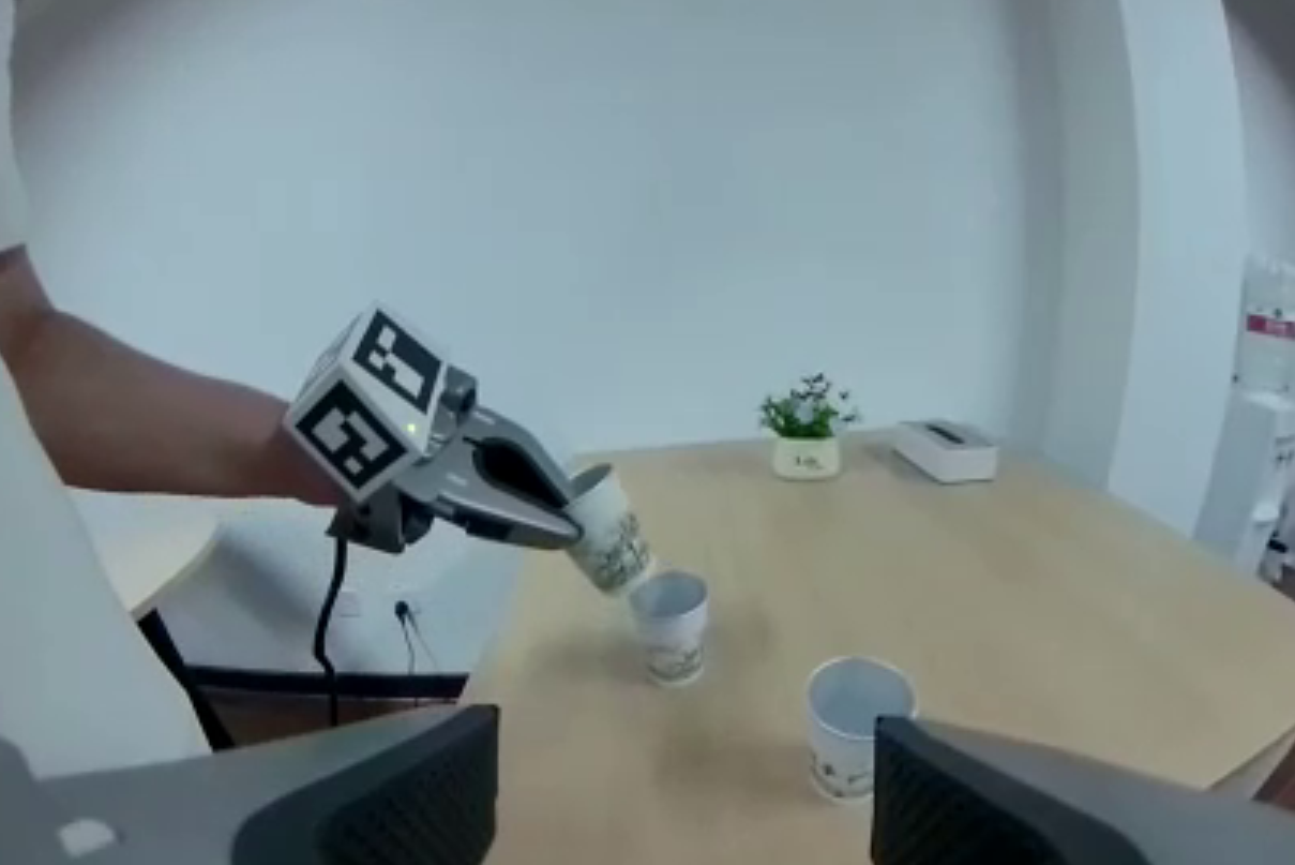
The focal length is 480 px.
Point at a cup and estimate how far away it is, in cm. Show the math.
Position in the image: (666, 612)
Endpoints: (668, 570), (668, 686)
Size in pixels = 686 − 570 = 116 px
Real size ≈ 11.0 cm
Depth = focal length × real size ÷ size in pixels = 480 × 11.0 ÷ 116 = 45.5 cm
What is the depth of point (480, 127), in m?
0.858
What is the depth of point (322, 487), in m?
0.280
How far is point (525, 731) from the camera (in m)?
0.393
